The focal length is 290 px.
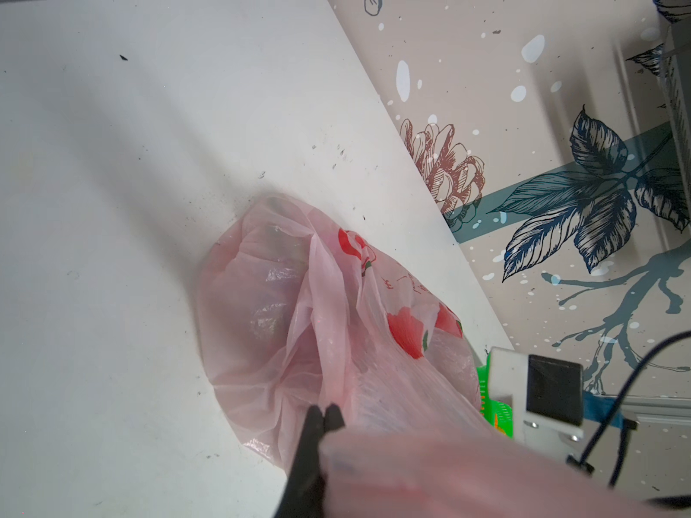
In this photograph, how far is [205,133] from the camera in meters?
0.270

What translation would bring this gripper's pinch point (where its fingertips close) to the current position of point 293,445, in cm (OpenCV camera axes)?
(-2.8, 6.9, 10.2)

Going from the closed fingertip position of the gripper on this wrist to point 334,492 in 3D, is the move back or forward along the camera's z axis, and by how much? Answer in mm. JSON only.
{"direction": "back", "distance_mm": 30}

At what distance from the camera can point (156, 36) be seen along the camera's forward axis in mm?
252

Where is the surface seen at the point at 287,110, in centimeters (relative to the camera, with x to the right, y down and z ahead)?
(-7.6, -18.0, 36.7)

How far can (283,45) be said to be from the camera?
39.1cm

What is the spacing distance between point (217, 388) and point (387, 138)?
49.6 centimetres

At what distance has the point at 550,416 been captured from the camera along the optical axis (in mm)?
174

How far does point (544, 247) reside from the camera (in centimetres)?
67.7

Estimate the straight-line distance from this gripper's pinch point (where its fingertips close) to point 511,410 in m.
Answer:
0.141

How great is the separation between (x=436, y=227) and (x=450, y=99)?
0.233 metres

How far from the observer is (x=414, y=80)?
56.1cm

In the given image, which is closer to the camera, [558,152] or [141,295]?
[141,295]

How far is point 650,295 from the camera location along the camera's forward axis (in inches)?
26.03

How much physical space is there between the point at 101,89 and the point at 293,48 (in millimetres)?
277

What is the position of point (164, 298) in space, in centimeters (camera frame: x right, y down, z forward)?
(-14.0, 2.9, 21.3)

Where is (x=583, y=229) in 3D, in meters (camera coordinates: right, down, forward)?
(0.473, -0.056, 0.628)

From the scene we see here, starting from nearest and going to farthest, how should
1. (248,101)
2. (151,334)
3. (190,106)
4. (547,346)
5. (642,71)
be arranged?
(151,334), (190,106), (248,101), (642,71), (547,346)

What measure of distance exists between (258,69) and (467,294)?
0.591m

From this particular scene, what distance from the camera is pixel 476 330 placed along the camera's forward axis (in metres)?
0.680

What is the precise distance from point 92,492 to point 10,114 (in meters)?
0.225

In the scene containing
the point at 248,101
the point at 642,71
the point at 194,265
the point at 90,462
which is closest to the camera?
the point at 90,462

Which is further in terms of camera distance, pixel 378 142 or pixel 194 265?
pixel 378 142

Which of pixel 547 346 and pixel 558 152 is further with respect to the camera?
pixel 547 346

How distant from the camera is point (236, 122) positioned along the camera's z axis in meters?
0.301

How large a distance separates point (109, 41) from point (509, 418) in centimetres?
38.8

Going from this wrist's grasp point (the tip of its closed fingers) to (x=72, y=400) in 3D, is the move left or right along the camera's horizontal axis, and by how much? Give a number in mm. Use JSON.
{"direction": "left", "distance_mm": 156}
